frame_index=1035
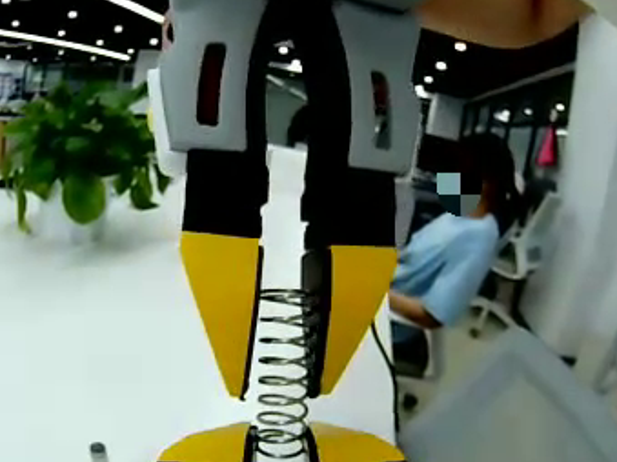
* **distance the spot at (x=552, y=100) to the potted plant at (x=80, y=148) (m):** 4.60
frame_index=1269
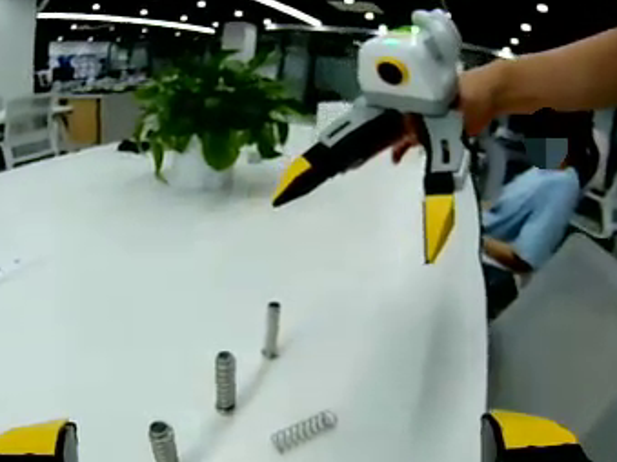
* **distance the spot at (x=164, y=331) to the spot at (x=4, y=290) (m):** 0.24
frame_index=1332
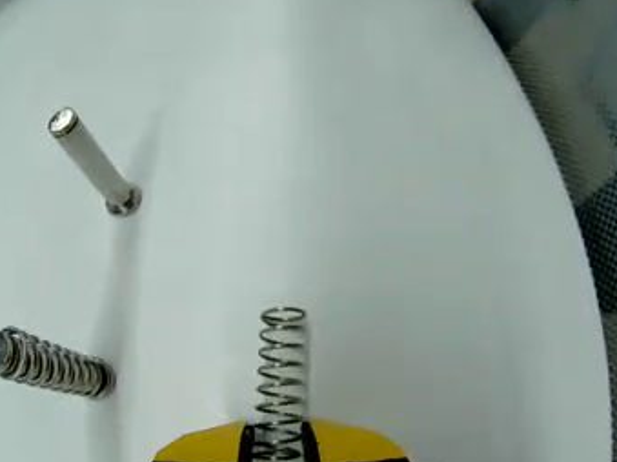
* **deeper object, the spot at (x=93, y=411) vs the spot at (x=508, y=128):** spot at (x=508, y=128)
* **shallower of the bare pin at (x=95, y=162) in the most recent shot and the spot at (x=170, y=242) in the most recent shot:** bare pin at (x=95, y=162) in the most recent shot
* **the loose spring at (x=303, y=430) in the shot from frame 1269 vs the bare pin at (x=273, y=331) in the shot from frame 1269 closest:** loose spring
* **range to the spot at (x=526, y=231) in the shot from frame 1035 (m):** 2.16
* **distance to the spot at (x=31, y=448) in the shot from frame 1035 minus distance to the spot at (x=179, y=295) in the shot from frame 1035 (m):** -0.32
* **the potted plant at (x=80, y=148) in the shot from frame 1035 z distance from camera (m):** 0.50
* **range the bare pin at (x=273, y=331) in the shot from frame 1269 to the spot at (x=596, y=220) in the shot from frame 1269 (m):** 2.48
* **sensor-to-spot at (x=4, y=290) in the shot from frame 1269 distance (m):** 0.37
